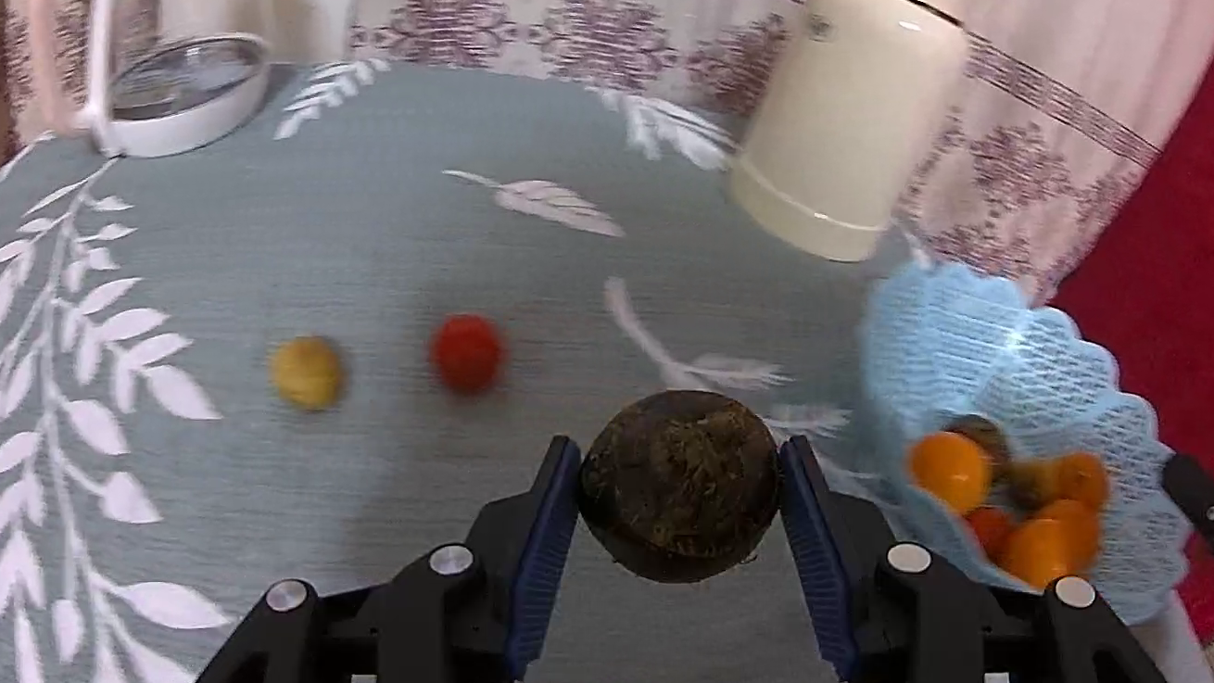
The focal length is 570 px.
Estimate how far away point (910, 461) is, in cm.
21.3
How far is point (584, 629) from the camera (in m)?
0.154
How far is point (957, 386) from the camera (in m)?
0.298
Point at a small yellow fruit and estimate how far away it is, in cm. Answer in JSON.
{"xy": [309, 373], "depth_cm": 17.2}
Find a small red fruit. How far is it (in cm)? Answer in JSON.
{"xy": [466, 352], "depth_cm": 20.1}
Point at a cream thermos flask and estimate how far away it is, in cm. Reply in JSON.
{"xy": [858, 93], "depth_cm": 32.3}
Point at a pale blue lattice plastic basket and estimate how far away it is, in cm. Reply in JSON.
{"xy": [1090, 389], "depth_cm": 27.8}
